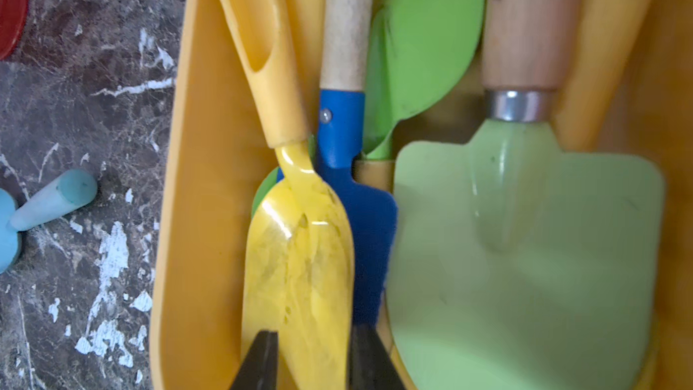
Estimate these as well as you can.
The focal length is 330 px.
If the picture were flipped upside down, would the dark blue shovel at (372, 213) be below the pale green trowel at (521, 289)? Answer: yes
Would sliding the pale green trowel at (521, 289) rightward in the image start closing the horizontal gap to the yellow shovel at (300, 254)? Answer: no
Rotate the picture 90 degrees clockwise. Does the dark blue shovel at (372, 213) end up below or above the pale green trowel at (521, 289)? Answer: above
